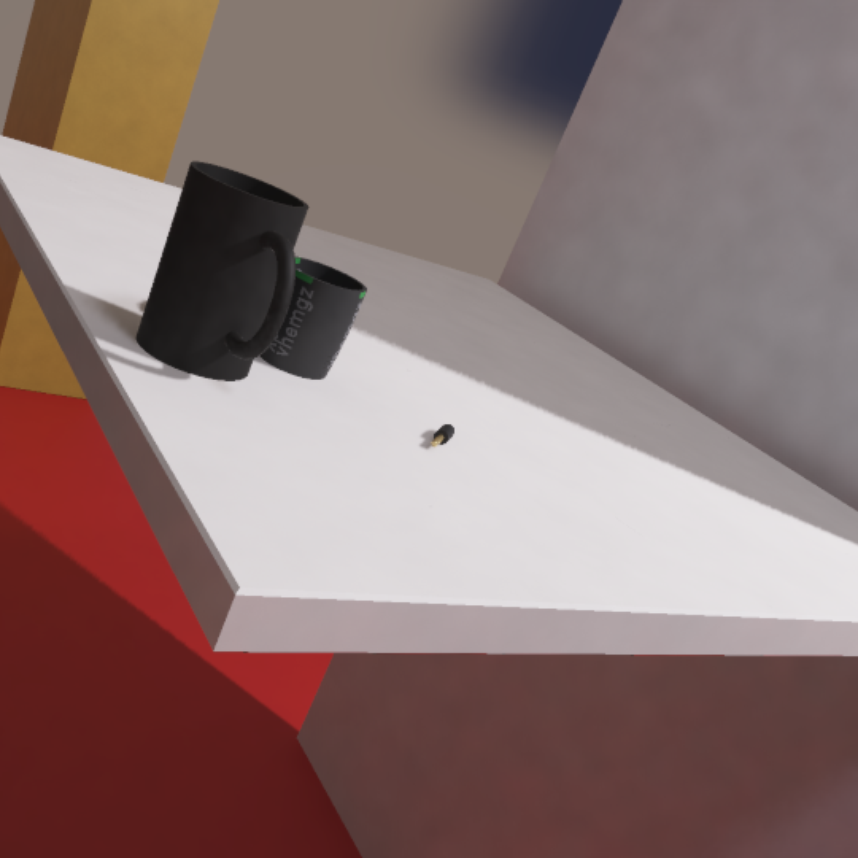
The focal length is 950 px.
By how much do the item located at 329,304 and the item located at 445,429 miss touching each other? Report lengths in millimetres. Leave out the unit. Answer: 82
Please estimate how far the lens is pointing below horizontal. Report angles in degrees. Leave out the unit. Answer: 17
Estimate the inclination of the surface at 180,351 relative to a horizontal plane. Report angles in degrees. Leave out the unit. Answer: 90
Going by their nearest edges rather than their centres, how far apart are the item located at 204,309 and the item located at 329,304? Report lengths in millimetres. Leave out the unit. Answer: 17
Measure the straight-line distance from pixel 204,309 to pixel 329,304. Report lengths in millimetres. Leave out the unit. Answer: 92
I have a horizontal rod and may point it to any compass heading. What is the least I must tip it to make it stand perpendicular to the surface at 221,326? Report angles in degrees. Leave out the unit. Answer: 1
